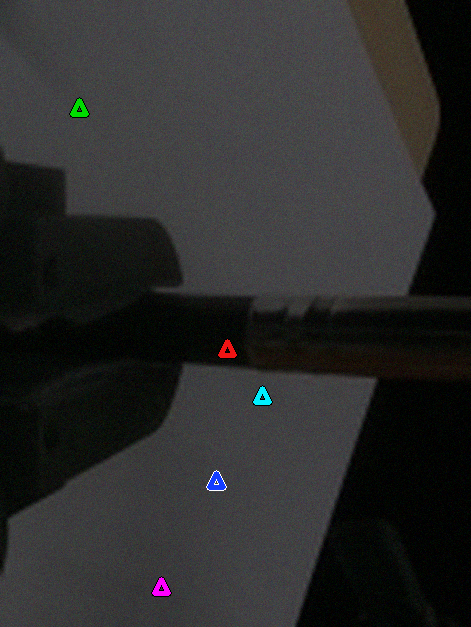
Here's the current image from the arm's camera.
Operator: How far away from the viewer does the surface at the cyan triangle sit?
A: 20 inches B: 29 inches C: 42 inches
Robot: A
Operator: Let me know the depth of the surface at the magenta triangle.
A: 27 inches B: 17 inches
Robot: B
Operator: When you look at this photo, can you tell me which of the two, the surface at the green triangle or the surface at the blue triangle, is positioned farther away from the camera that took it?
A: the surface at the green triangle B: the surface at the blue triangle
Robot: B
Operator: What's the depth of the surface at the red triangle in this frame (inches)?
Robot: 3 inches.
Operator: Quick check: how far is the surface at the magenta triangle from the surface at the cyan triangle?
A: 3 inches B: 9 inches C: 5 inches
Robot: C
